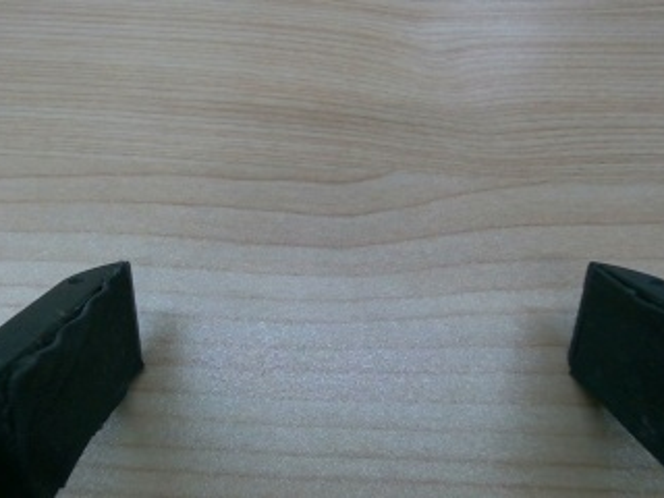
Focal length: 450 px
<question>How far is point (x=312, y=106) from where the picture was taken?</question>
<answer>Around 12.9 cm.</answer>
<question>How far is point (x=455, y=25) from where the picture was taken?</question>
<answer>Around 14.7 cm.</answer>
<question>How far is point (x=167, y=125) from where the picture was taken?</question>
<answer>Around 12.5 cm.</answer>
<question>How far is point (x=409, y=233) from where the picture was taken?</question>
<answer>Around 11.1 cm.</answer>
